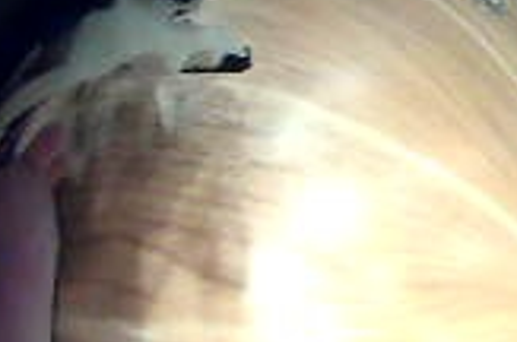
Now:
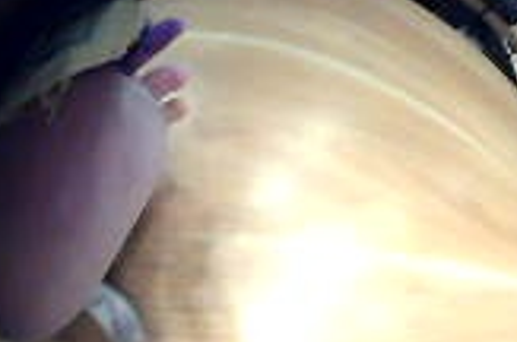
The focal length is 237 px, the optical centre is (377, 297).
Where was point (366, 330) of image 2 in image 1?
[405, 250]
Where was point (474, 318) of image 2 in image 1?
[505, 272]
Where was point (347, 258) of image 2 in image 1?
[399, 162]
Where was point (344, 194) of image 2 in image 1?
[406, 96]
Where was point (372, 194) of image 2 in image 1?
[434, 107]
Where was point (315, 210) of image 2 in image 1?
[374, 101]
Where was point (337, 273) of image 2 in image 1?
[386, 176]
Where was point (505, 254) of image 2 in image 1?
out of view
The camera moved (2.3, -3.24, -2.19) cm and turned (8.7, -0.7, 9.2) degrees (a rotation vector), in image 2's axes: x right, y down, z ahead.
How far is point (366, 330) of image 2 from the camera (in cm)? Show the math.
In image 1: (405, 250)
Lens distortion: small
Without the rotation = (405, 250) rotated by (-8.7, 0.7, -9.2) degrees = (402, 282)
Disparity in y = 282 − 330 = -48 px
Pixels from centre = 282 − 297 = -15 px
Depth = (focal length × move down − pixels from centre × move ahead) ÷ disparity = (237 × (-3.24) − (-15) × (-2.19)) ÷ (-48) = (-767.88 − 32.85) ÷ (-48) = -800.73 ÷ (-48) = 16.7 cm
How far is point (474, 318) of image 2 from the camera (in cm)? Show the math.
In image 1: (505, 272)
Lens distortion: too large to triangulate
Depth by eye ≈ 23.3 cm
